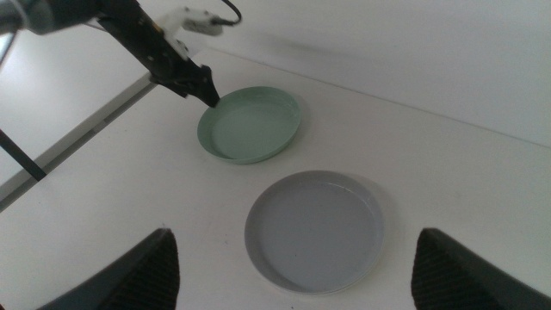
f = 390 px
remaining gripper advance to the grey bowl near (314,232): 36cm
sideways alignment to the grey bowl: right: 5cm
